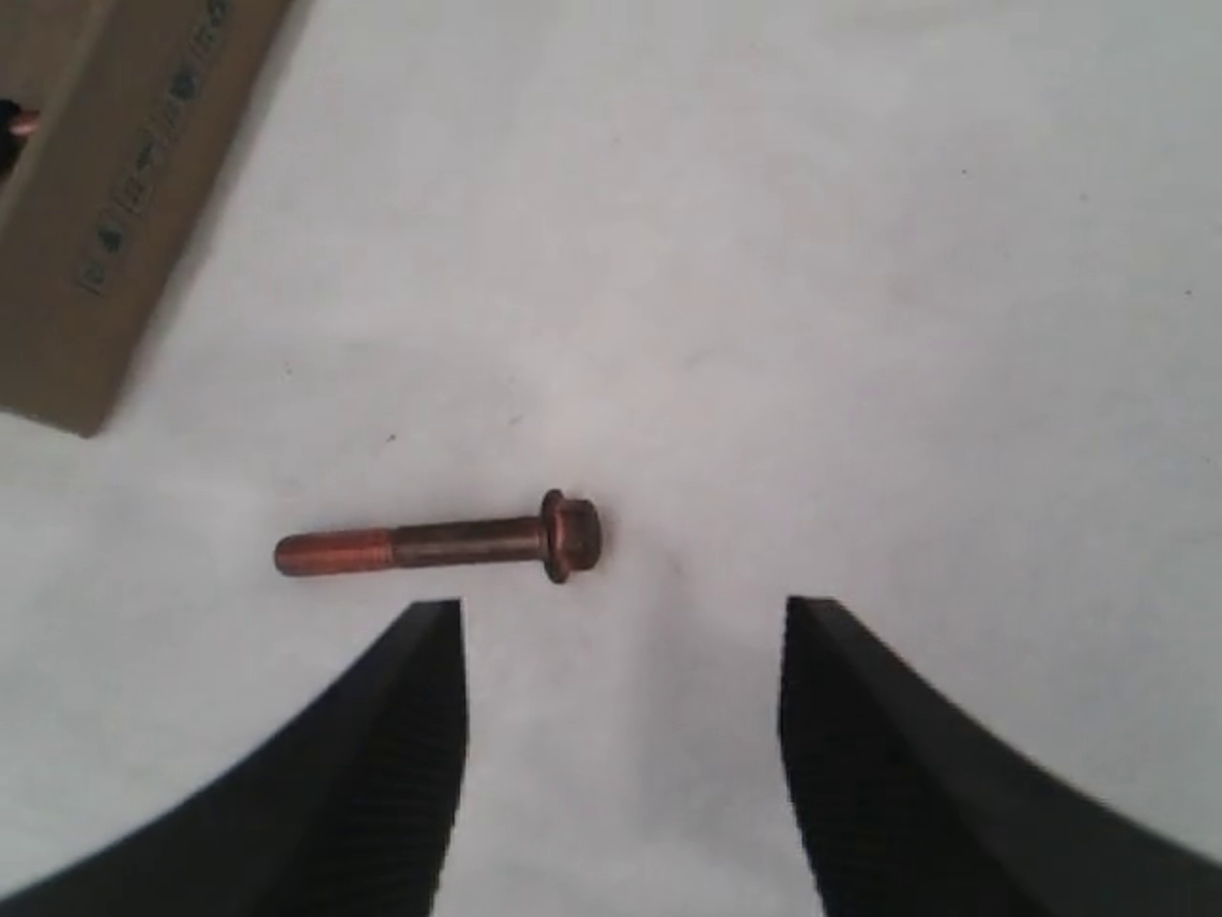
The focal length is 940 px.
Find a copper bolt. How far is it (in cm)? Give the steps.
Position in the image: (440, 543)
Opposite edges: (341, 530), (602, 538)
Span in pixels = sqrt((602 - 341)^2 + (538 - 530)^2) = 261 px
Real span: about 6.2 cm
Depth = focal length * real span / span in pixels = 940 * 6.2 / 261 = 22.3 cm
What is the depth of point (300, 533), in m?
0.23
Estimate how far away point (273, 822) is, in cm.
7.0
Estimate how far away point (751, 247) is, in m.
0.24
